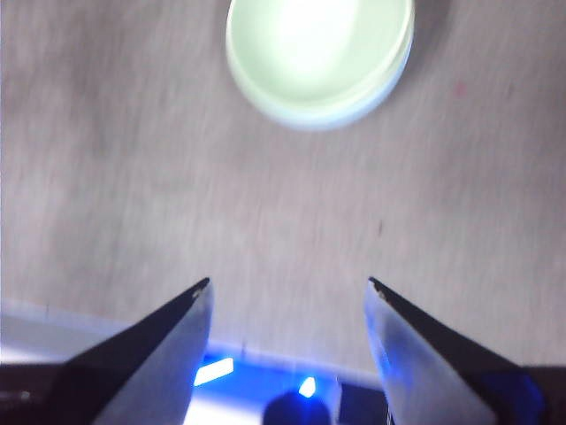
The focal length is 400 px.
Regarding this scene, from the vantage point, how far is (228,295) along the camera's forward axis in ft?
1.20

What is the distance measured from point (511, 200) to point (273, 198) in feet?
0.63

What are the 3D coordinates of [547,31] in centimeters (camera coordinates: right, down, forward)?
(20.3, -14.1, 31.3)

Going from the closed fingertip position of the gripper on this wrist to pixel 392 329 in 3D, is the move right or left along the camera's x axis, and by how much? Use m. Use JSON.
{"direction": "right", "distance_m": 0.026}

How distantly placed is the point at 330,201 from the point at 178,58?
0.21 metres

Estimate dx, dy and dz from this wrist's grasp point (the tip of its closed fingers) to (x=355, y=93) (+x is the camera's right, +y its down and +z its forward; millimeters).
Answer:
(46, -108, 146)

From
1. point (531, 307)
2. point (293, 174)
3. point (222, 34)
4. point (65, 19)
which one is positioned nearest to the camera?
point (531, 307)

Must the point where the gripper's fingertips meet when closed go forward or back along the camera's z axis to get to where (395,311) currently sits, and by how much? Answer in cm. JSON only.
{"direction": "back", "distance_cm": 3.0}

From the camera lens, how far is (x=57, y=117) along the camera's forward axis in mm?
435

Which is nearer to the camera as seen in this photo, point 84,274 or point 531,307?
point 531,307

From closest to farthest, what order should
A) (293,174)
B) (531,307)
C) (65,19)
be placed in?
(531,307) < (293,174) < (65,19)

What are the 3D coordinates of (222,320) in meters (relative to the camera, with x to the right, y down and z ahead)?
(-0.062, 0.100, 0.364)

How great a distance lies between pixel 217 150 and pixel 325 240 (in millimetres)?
135

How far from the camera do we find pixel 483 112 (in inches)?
12.62

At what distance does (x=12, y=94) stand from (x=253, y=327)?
38.4cm

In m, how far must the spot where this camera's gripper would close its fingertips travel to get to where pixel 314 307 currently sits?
0.22

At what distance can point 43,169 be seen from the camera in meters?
0.43

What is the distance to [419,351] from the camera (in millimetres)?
87

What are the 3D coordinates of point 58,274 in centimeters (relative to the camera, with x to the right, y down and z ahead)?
(-24.0, 6.6, 41.6)

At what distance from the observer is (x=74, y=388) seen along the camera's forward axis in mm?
55

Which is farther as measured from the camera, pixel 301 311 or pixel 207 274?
pixel 207 274

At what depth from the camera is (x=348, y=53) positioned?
0.34 m

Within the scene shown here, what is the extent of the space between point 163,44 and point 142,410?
1.333 feet

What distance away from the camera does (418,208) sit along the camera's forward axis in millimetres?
327

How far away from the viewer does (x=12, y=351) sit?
43.2cm

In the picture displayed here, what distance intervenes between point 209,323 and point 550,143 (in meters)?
0.30

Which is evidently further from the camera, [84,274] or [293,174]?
[84,274]
